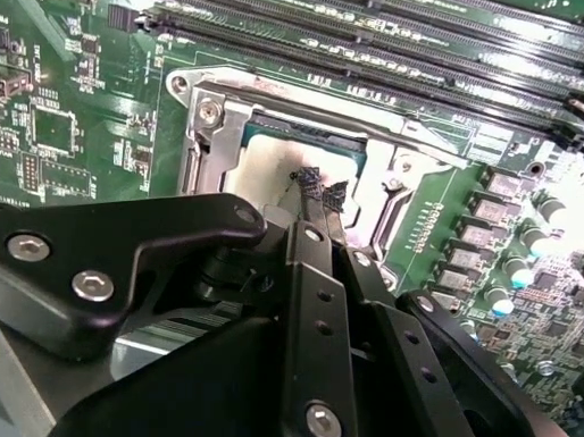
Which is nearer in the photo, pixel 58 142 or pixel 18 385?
pixel 18 385

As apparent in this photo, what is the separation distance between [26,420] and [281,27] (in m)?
0.123

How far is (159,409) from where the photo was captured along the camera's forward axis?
0.061m

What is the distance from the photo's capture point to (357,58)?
0.473 ft

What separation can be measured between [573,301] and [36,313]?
192mm

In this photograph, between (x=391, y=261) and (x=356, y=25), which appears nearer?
(x=356, y=25)

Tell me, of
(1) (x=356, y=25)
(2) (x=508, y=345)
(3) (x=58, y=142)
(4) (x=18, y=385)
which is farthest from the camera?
(2) (x=508, y=345)

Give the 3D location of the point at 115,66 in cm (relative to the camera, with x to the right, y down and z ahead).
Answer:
(-6.0, -5.2, 15.3)

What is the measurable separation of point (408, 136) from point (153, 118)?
8.9cm

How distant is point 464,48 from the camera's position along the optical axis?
14.1 centimetres

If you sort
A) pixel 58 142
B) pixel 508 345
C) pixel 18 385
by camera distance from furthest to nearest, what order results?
1. pixel 508 345
2. pixel 58 142
3. pixel 18 385

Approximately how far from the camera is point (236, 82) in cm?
15.1

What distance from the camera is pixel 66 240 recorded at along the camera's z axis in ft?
0.251

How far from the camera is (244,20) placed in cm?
14.1

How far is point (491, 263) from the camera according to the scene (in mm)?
177

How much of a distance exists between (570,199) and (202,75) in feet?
0.443

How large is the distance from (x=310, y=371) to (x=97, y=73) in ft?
0.436

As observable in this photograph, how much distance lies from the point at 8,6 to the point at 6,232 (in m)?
0.115

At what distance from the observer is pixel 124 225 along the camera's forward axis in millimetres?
87

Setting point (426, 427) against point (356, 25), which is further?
point (356, 25)

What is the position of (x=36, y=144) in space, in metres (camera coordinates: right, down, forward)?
(-0.098, -0.028, 0.169)

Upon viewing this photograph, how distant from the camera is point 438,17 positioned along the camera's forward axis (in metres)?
0.137

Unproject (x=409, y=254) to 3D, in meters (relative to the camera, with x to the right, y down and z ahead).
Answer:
(0.046, 0.014, 0.178)
